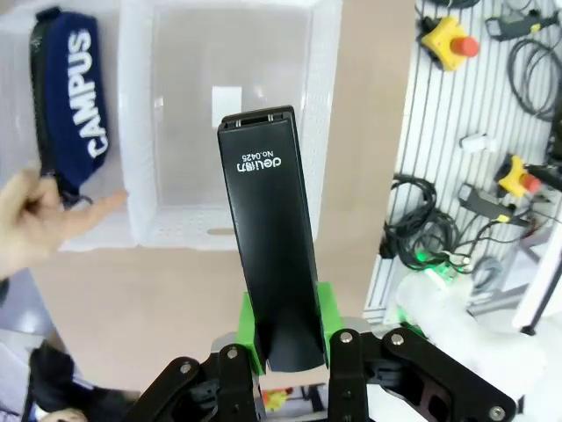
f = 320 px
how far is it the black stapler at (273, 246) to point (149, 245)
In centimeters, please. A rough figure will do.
I'd say 28 centimeters.

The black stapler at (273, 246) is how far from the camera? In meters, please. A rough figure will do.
The black stapler at (273, 246) sits about 0.12 meters away.

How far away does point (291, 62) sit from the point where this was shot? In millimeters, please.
Estimated at 354 millimeters.

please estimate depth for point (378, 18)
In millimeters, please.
It's about 340 millimeters away.

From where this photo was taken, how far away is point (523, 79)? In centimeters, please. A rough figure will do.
Approximately 53 centimeters.

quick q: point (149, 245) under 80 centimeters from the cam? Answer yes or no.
yes

